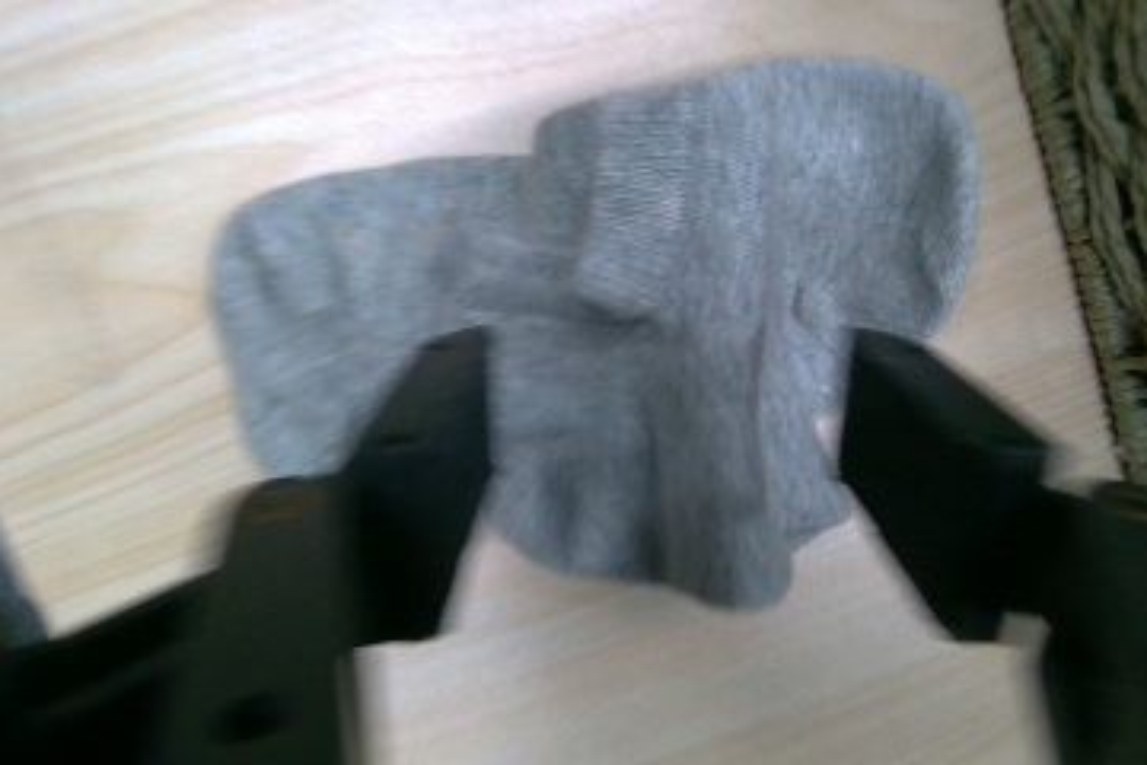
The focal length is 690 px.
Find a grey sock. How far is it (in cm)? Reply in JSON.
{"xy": [728, 218], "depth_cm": 12.9}
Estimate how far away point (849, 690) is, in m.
0.163
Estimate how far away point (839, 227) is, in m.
0.137
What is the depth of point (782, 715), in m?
0.162
